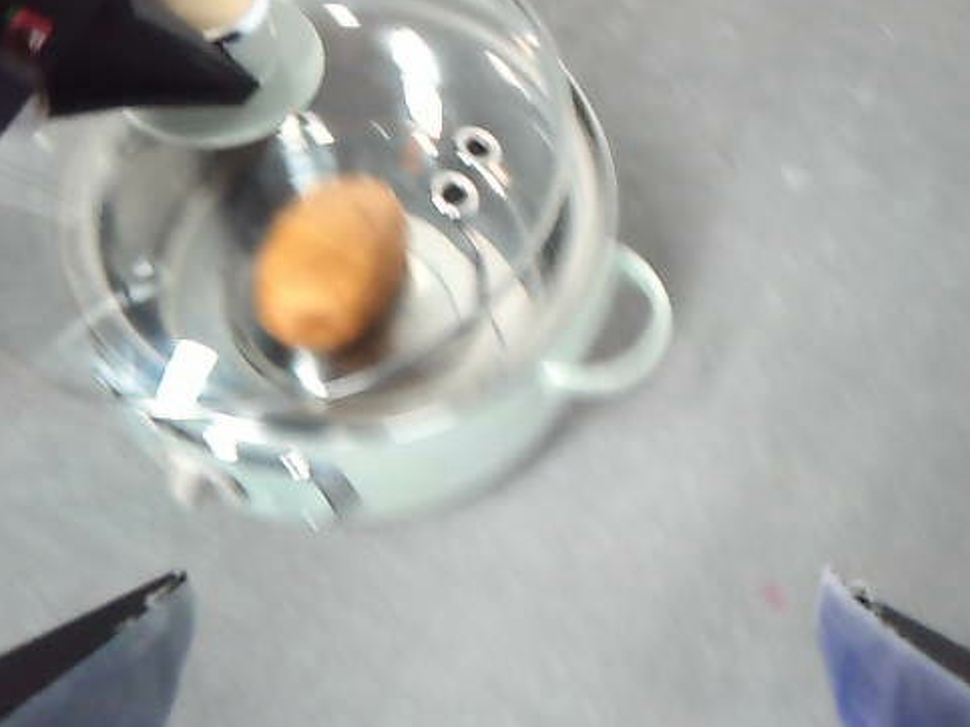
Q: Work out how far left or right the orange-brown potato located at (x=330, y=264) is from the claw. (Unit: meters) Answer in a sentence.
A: The sideways correction needed to align the end effector with the orange-brown potato located at (x=330, y=264) is 0.09 m left.
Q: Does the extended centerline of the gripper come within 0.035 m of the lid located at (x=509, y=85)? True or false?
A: False
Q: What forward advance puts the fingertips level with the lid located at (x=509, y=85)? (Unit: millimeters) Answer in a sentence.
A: For the fingertips to be even with the lid located at (x=509, y=85), the arm must advance 343 mm.
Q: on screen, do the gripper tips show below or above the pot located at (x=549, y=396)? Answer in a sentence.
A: The gripper tips appear below the pot located at (x=549, y=396) in the image.
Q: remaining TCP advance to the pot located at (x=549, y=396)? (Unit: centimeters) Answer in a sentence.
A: The pot located at (x=549, y=396) lies ahead of the gripper tips, along the gripper axis, by 27 cm.
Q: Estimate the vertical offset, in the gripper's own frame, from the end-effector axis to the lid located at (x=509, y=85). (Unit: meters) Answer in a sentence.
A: The TCP, moving up or down in gripper coordinates to center on the lid located at (x=509, y=85), needs to go 0.07 m up.
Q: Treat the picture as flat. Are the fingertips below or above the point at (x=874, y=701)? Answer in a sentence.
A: The fingertips appear above the point at (x=874, y=701) in the picture.
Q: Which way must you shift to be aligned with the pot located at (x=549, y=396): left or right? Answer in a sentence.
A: To line up with the pot located at (x=549, y=396), the gripper must shift right.
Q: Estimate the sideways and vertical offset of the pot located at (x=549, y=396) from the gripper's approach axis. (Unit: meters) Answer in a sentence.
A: In the tool frame, pointing the fingers straight at the pot located at (x=549, y=396) calls for a shift of 0.01 m right and 0.07 m down.
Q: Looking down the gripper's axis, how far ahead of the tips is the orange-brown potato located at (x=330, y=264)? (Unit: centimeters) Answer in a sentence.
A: The orange-brown potato located at (x=330, y=264) lies ahead of the gripper tips, along the gripper axis, by 29 cm.
